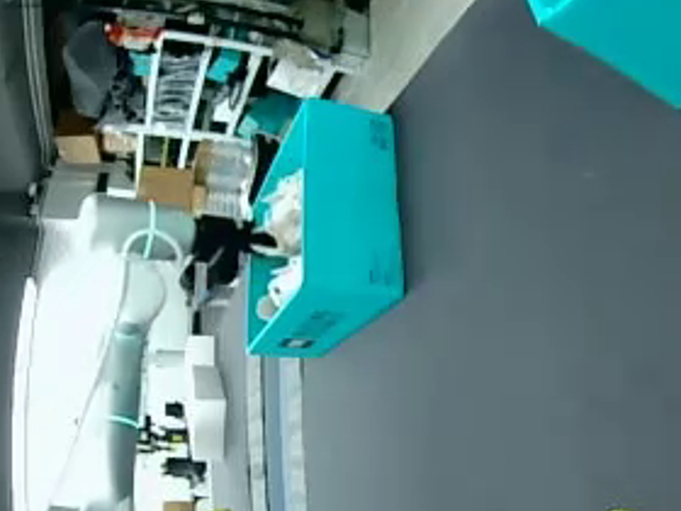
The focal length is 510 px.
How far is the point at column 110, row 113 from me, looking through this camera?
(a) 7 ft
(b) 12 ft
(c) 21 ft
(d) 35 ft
b
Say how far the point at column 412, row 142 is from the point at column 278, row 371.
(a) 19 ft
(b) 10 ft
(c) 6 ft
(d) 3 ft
d
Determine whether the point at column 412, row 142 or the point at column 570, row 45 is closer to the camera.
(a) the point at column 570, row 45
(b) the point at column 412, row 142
a
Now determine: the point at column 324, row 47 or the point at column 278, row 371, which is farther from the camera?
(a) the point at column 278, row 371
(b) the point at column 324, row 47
b
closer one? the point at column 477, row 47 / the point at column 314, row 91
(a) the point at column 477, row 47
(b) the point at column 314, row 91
a
